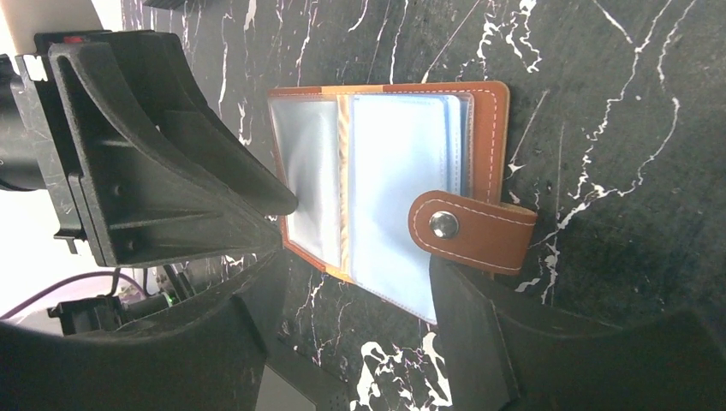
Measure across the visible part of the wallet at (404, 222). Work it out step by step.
Physical span: about 10.0 cm
Opposite edges: (399, 85), (408, 311)
Span in the image = sqrt((408 - 399)^2 + (311 - 85)^2) = 226 px
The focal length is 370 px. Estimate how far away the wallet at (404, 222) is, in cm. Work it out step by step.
Distance = focal length * physical span / span in the image = 370 * 10.0 / 226 = 16.4 cm
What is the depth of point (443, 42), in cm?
14.2
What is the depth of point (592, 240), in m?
0.115
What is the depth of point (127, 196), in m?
0.166
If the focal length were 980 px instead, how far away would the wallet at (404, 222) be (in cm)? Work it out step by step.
Distance = focal length * physical span / span in the image = 980 * 10.0 / 226 = 43.4 cm
